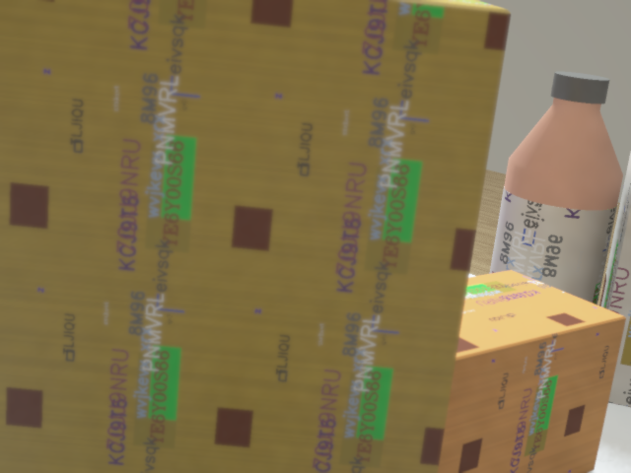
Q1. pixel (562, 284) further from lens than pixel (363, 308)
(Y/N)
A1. Y.

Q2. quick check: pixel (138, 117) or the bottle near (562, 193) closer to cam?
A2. Pixel (138, 117).

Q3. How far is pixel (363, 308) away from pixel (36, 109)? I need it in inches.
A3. 3.8 inches.

